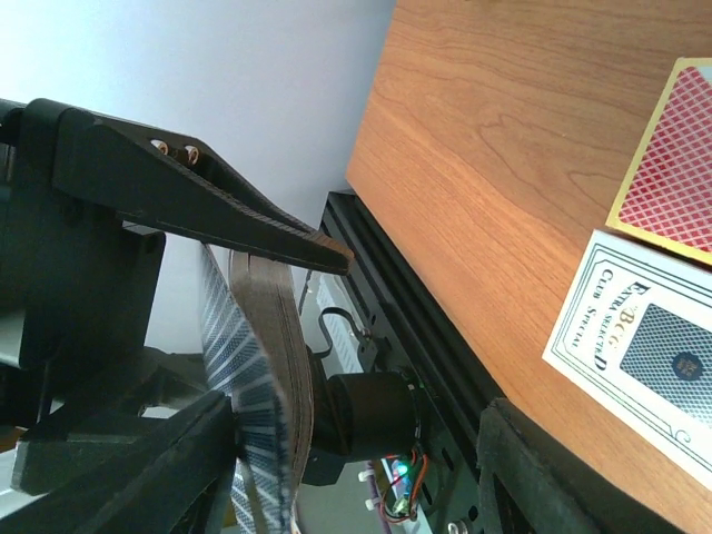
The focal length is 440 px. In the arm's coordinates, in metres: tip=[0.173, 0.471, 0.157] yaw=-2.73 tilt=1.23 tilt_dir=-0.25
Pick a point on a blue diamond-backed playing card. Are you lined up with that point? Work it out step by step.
Blue diamond-backed playing card: pixel (631, 336)
Going straight down, the gripper lands at: (703, 395)
Error right in the image ≈ -0.022 m
Error up in the image ≈ 0.019 m
Image right, in the arm's axes = (cos(yaw), sin(yaw)) = (cos(-2.73), sin(-2.73)) = (-0.916, -0.400)
Image up, in the arm's axes = (-sin(yaw), cos(yaw)) = (0.400, -0.916)
Move = error right · image right + error up · image up = -0.022 · (-0.916, -0.400) + 0.019 · (0.400, -0.916) = (0.028, -0.009) m
Target = tip + move = (0.173, 0.471) + (0.028, -0.009) = (0.201, 0.462) m
Distance to move = √(0.028² + (-0.009)²) = 0.029 m
Lined up (within 0.02 m)? 0.029 ≥ 0.02, so no
